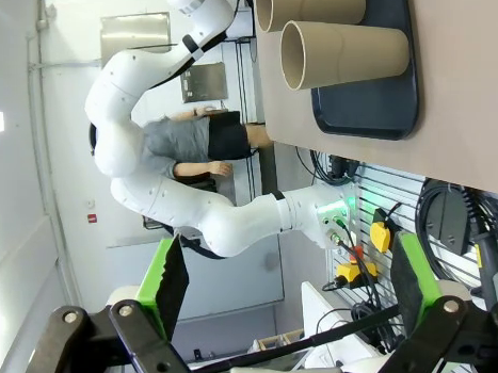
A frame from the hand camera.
Operator: What is the depth value of the black tray?
Robot: Depth: 58.4 centimetres.
Operator: how long the cup at <322, 54> is?
Robot: Approximately 17.0 centimetres.
Operator: width of the cup at <322, 54>?
Robot: 7.2 centimetres wide.
Operator: how far between the black tray at <376, 108> and the cup at <322, 54>
Robot: Around 18.7 centimetres, point to point.
